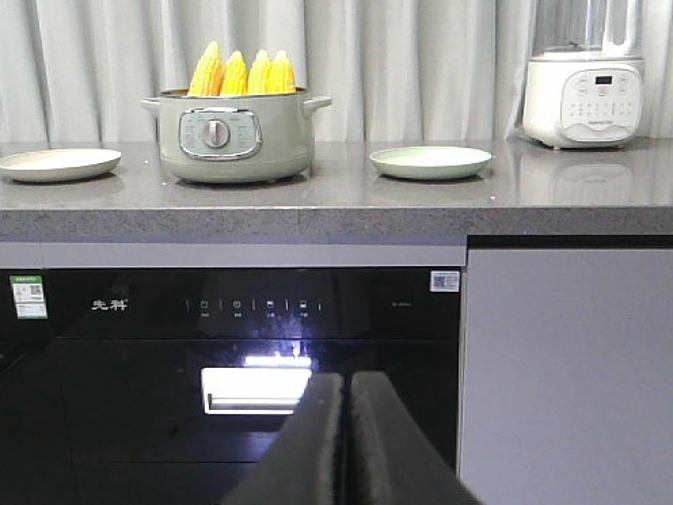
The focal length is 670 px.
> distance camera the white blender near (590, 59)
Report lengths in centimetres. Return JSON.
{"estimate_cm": 123}
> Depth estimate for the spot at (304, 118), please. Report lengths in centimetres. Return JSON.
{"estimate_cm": 105}
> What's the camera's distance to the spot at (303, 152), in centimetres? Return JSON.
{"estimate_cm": 105}
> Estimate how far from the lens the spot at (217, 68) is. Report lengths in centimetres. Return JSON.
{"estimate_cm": 113}
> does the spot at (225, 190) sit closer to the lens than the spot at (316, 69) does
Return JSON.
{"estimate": true}
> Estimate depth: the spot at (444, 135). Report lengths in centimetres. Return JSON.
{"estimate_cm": 149}
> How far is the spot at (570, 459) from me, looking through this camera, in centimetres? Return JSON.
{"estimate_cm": 100}
